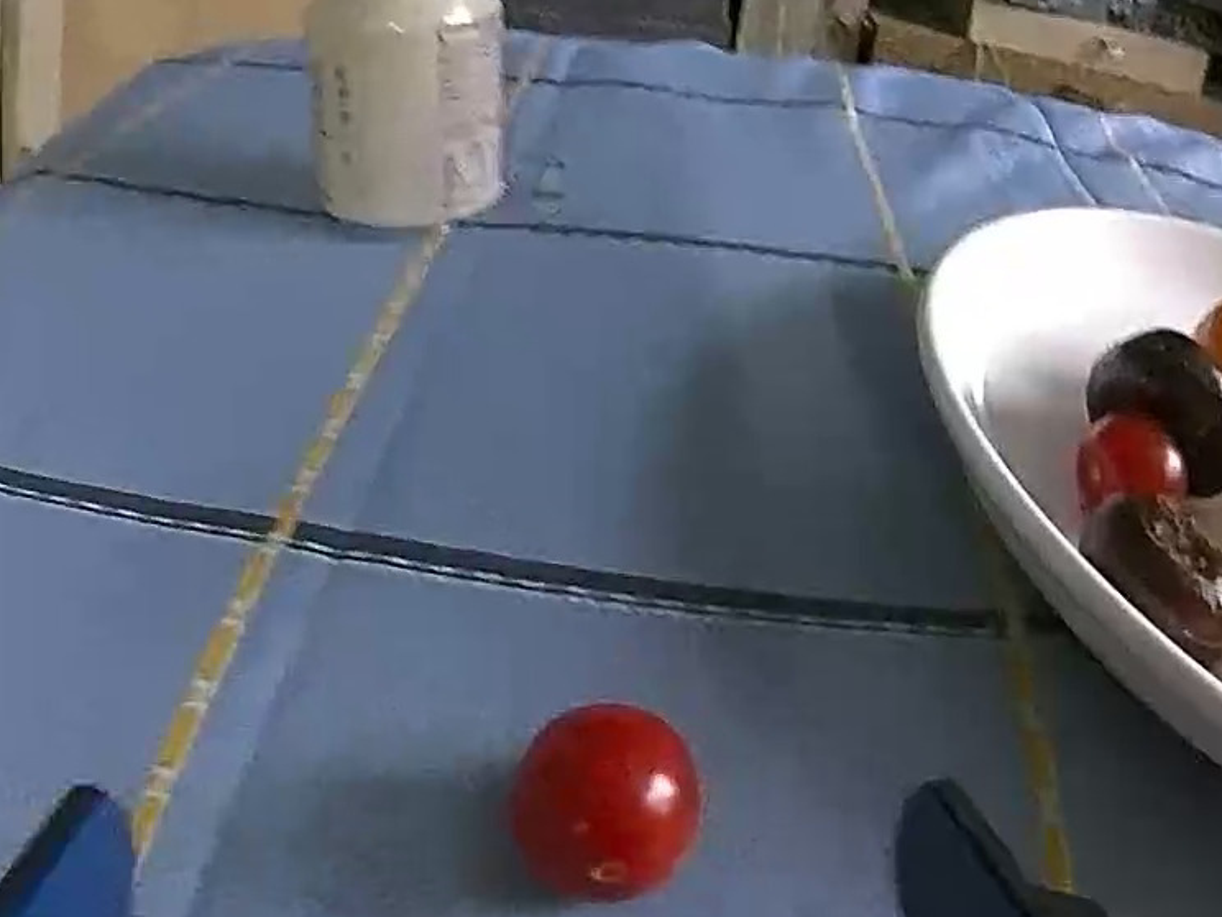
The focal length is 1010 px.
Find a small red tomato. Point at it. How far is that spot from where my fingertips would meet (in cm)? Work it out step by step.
Where the fingertips would meet: at (515, 777), depth ≈ 13.1 cm
Small red tomato: at (608, 797), depth ≈ 13.8 cm
Ahead = object depth − fingertip depth = 13.8 − 13.1 = 0.7 cm
Right of the fingertips ≈ 1.3 cm
Down from the fingertips ≈ 0.5 cm
Total distance = √(ahead² + right² + down²) = √(0.7² + 1.3² + 0.5²) = 1.6 cm
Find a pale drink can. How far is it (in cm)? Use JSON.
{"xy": [408, 87], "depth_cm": 28.9}
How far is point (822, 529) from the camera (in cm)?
21.6
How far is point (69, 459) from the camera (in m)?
0.227
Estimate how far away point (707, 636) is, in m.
0.193
